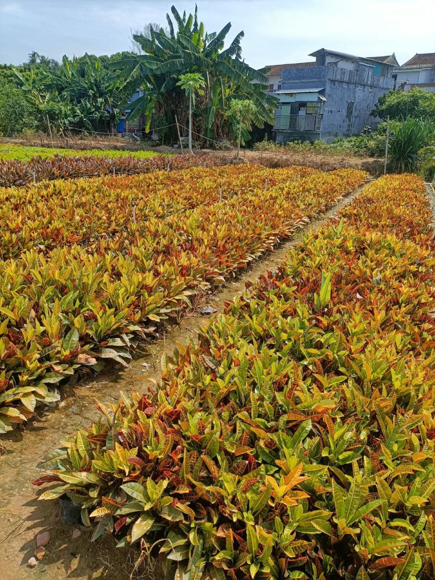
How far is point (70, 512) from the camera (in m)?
2.03
